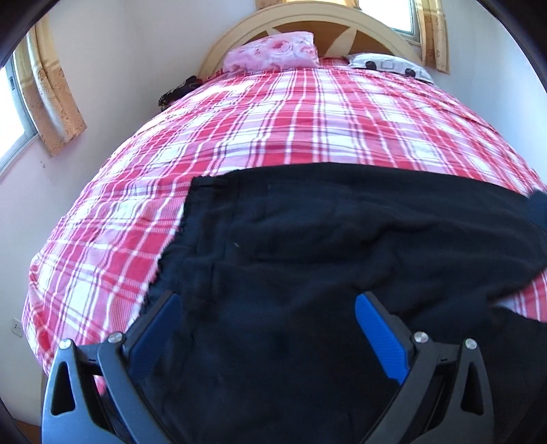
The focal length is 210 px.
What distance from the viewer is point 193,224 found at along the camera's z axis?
21.9 cm

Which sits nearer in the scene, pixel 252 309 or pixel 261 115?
pixel 252 309

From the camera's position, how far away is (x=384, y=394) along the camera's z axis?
93 millimetres

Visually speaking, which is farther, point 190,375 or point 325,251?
point 325,251

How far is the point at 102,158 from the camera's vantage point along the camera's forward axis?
3.361ft

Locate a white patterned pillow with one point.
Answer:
[386,65]

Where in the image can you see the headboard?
(307, 13)

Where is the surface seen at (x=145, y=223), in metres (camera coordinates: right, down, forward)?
(-0.166, -0.015, 0.252)

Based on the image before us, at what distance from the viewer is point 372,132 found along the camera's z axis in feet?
1.052

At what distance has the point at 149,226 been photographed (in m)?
0.246

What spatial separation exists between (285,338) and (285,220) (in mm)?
113

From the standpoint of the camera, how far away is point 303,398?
104 millimetres

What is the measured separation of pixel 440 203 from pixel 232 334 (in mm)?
270

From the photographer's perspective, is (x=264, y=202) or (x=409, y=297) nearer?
(x=409, y=297)

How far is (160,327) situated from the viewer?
0.082 m

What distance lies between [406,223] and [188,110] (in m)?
0.695

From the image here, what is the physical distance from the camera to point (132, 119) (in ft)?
3.953

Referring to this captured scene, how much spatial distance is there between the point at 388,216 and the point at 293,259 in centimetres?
10.7

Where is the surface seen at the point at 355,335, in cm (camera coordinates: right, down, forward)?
(6.0, 6.9, 12.1)

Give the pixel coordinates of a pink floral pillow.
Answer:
[273, 51]
